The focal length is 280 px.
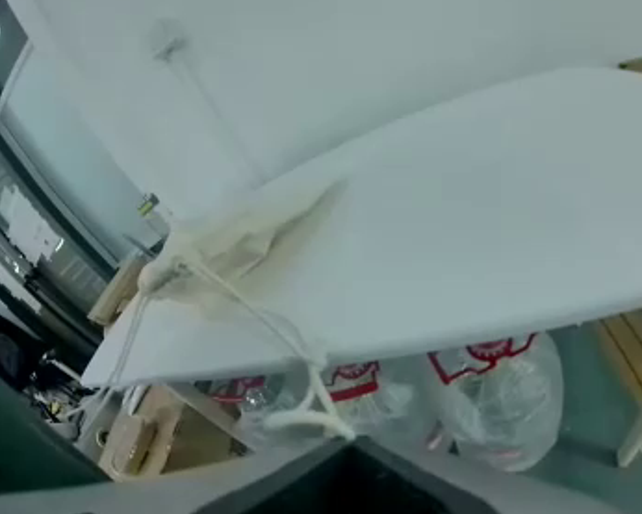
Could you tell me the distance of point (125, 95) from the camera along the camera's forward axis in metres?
0.721

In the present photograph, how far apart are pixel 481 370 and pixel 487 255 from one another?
11.49 inches

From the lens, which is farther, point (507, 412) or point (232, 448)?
point (232, 448)

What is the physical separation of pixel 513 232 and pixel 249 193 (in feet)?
2.483

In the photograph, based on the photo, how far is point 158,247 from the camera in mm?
1486

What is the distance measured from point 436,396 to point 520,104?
0.511m

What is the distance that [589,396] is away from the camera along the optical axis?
21.24 inches

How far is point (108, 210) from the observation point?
137.3 centimetres

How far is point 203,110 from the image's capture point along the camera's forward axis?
743 millimetres

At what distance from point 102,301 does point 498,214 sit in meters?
1.135

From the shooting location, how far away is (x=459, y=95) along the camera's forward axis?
2.085 ft

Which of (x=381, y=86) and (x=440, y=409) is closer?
(x=440, y=409)

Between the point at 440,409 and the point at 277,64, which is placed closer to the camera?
the point at 440,409

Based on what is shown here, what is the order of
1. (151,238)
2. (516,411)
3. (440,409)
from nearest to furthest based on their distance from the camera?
(516,411) < (440,409) < (151,238)

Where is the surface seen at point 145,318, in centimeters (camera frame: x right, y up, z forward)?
(-34.6, -11.0, 50.3)

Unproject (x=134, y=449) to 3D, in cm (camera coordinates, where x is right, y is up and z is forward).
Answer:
(-50.0, -47.3, 56.0)

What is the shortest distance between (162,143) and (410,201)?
0.832 metres

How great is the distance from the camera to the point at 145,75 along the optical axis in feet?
2.257

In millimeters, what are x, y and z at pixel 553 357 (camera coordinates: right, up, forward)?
(398, -163, 364)

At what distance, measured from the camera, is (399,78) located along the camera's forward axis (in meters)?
0.640

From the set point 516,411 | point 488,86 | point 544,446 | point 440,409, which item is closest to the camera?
point 516,411

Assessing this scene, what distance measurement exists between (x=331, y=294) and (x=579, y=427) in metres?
0.873

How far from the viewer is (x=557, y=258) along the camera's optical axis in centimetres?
14.2
